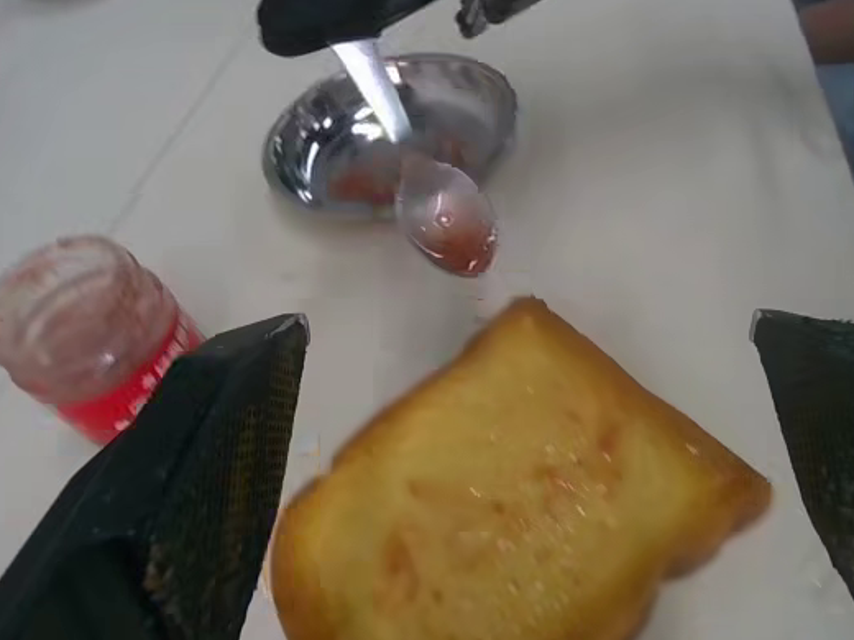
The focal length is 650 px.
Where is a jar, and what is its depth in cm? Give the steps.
Location: (86, 329)
Edges: (28, 392), (138, 264)
Span in the image = √((138 − 28)² + (392 − 264)²) = 169 px
True span ≈ 5.3 cm
Depth = focal length × true span / span in the image = 650 × 5.3 / 169 = 20.4 cm
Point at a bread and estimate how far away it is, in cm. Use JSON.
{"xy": [501, 522], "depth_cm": 19.5}
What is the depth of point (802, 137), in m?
0.316
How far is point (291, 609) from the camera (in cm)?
19.0
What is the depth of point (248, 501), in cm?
7.5
